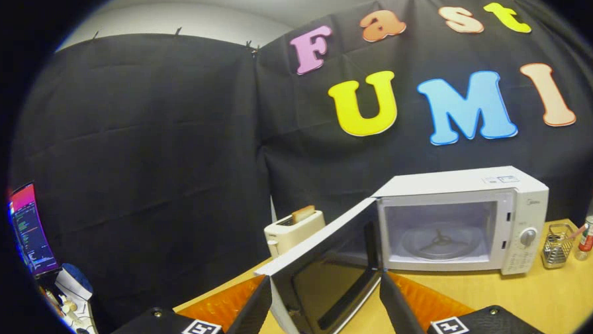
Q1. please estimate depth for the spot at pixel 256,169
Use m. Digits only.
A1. 1.147

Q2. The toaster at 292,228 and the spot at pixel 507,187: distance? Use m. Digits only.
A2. 0.583

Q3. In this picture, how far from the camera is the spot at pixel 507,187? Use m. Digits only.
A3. 0.278

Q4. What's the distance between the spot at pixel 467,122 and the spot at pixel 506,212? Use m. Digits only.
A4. 0.477

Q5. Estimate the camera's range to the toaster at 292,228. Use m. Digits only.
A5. 0.622

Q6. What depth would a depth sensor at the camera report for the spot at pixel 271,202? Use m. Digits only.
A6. 1.189

